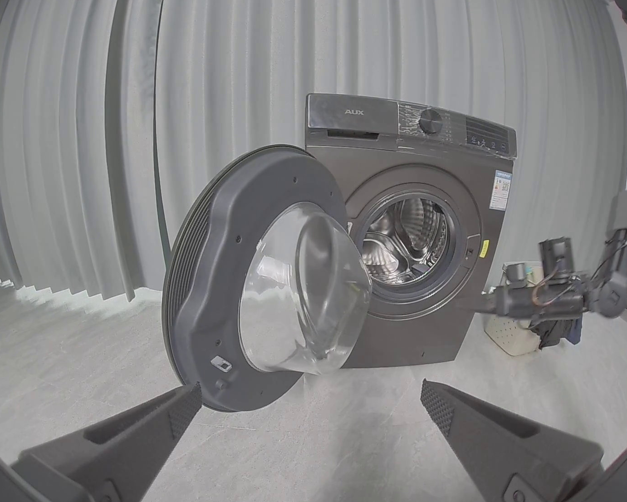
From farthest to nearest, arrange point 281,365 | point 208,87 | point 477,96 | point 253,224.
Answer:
1. point 477,96
2. point 208,87
3. point 281,365
4. point 253,224

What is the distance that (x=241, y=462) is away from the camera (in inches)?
17.55

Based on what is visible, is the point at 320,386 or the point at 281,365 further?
the point at 320,386

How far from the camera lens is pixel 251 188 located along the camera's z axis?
256 millimetres

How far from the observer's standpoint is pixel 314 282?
30.9 centimetres

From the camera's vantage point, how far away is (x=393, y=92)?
900mm

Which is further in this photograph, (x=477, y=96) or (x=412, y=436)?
(x=477, y=96)

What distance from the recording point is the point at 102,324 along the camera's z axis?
34.78 inches

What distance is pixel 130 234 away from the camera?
1.002 meters

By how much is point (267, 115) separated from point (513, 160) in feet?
3.059

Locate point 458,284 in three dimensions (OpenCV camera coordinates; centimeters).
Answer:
(44.8, 9.8, 65.6)

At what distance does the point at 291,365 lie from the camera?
11.66 inches

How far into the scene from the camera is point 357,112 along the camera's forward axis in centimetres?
49.6

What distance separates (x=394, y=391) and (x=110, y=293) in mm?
1374

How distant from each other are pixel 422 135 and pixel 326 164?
241mm

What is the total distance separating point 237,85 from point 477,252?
1.109 meters

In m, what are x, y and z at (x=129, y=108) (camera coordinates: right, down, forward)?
(-0.816, -0.659, 0.796)

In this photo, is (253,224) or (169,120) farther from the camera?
(169,120)

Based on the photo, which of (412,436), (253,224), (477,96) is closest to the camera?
(253,224)

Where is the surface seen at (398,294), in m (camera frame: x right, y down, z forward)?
(0.250, 0.126, 0.668)

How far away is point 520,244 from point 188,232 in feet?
5.552

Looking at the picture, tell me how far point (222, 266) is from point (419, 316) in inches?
25.65

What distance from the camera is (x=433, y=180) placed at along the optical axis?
560mm
